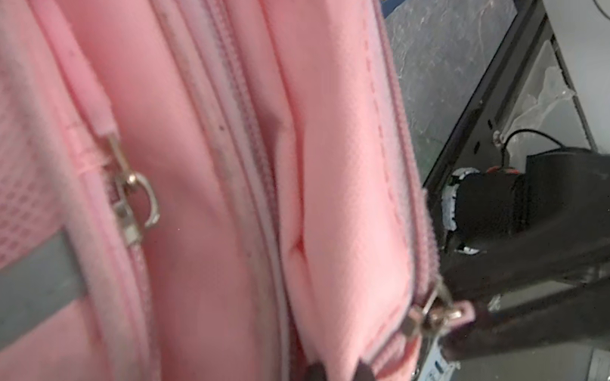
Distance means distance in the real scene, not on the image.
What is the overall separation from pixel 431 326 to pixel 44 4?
99mm

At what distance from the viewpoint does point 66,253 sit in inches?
3.97

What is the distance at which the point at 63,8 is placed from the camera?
0.100 meters

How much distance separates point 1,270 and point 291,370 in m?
0.056

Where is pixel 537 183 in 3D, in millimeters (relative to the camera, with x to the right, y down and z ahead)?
(174, -6, 372)

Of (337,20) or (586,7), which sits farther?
(586,7)

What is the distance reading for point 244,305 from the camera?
10.7 centimetres

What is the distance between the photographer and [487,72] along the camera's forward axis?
1.639 feet

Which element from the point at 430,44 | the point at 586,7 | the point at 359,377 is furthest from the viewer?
the point at 586,7

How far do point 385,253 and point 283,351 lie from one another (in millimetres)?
28

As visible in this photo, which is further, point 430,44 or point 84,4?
point 430,44

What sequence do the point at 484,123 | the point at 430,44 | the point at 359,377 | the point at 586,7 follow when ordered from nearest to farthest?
the point at 359,377, the point at 430,44, the point at 484,123, the point at 586,7

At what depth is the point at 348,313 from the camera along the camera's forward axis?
0.094m

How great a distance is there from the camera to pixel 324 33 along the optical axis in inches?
3.79

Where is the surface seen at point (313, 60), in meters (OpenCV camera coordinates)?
(0.002, -0.024, 0.098)

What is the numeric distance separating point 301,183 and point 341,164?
1.1cm

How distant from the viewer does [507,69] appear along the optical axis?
1.704ft

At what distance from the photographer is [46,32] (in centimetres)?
9.9

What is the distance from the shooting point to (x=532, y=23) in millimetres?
564

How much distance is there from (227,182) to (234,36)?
0.092 feet

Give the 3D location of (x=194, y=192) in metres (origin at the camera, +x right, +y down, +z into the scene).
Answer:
(-0.022, 0.000, 0.105)
